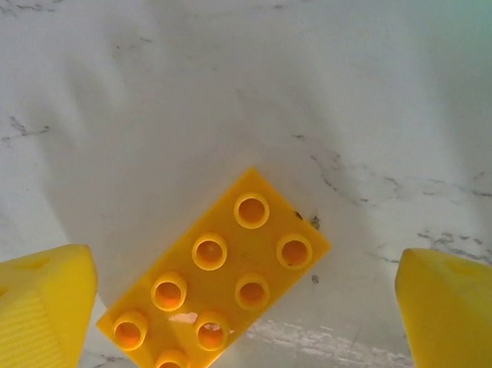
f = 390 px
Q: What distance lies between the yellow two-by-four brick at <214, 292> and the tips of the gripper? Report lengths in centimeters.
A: 2.0 cm
